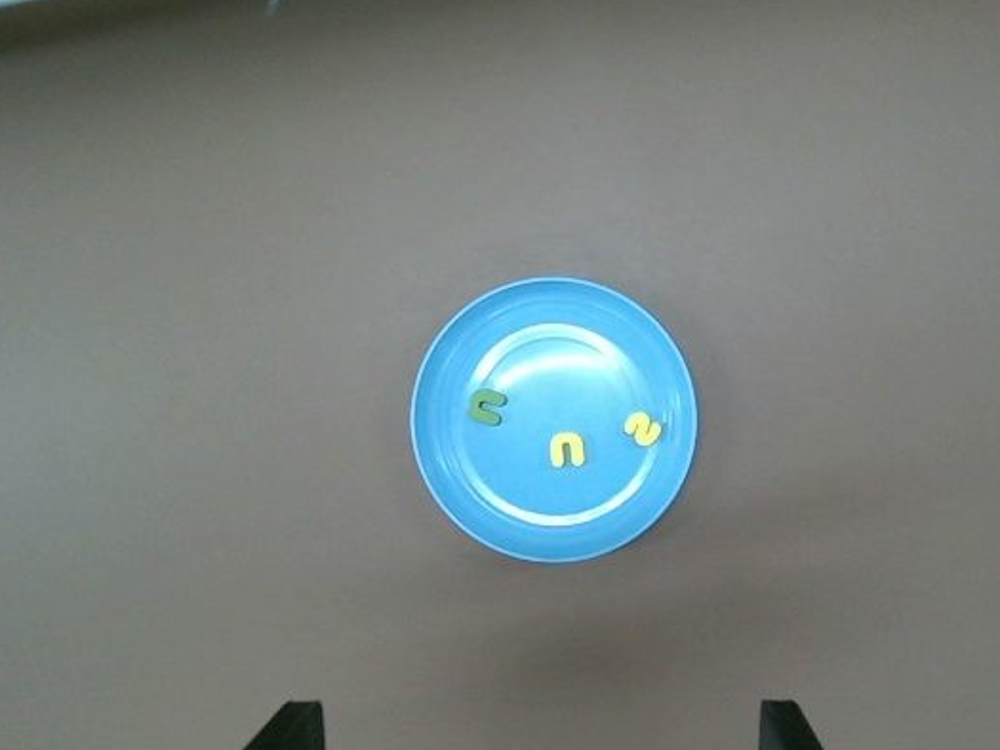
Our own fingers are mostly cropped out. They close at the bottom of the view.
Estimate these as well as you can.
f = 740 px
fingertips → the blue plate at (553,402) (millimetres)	375
